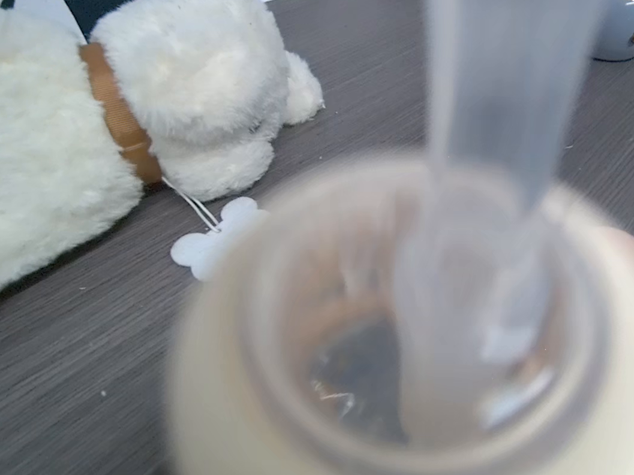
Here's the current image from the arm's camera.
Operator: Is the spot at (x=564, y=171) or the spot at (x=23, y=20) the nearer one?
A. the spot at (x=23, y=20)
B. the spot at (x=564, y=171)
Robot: A
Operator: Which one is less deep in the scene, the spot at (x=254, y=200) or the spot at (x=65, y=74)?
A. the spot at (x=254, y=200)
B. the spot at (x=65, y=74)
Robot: B
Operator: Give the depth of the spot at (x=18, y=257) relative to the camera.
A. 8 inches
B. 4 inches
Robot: A
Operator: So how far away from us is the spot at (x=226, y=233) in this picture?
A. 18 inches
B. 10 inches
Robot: B
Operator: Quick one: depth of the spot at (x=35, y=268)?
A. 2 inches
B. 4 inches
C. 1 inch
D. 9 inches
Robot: D
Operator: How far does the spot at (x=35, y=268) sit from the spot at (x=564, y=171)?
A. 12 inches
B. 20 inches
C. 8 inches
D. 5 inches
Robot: A
